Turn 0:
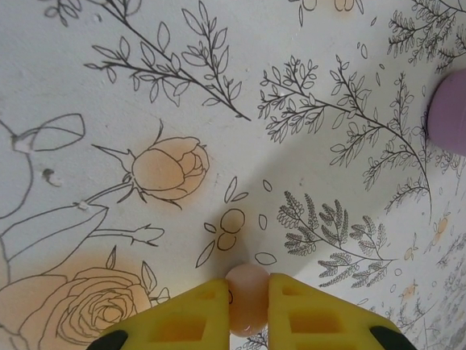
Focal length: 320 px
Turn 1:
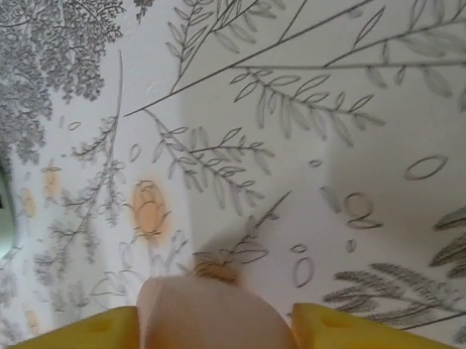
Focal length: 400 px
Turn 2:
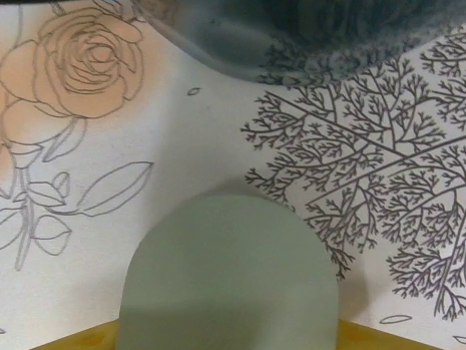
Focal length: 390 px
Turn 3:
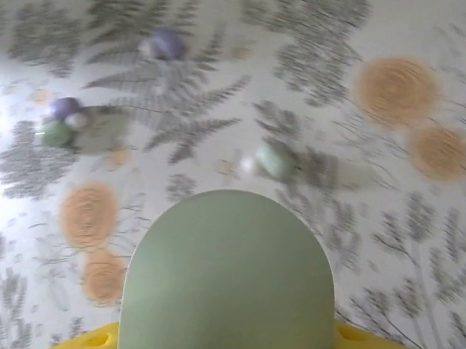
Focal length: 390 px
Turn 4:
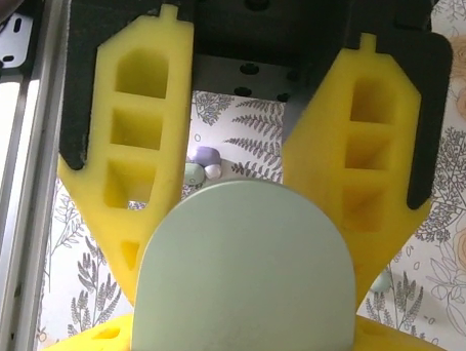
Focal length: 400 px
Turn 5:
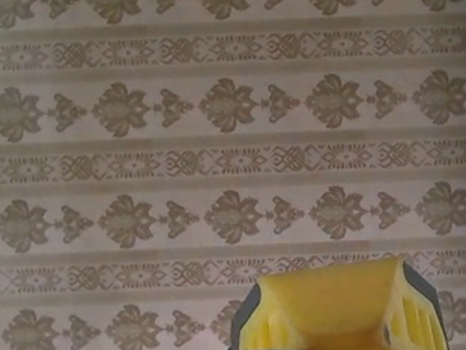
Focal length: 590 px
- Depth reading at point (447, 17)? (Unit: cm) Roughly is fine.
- 75 cm
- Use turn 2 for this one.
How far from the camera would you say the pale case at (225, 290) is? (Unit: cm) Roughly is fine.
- 7 cm
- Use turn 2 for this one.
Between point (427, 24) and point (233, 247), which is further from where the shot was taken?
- point (427, 24)
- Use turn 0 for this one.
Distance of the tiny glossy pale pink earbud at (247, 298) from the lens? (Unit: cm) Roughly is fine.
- 9 cm
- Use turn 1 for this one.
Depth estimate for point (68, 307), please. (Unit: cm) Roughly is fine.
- 18 cm
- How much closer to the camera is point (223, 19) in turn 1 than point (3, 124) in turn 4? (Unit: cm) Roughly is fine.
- 23 cm
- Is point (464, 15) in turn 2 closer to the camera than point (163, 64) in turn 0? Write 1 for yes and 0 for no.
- 0
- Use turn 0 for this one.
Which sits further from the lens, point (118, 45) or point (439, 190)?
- point (439, 190)
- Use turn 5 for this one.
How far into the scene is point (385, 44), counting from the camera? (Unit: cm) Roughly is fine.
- 75 cm
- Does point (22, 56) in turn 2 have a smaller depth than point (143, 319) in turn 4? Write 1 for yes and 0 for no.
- 0
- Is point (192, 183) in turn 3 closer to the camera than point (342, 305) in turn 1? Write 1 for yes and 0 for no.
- 0
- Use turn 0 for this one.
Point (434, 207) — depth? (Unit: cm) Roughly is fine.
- 18 cm
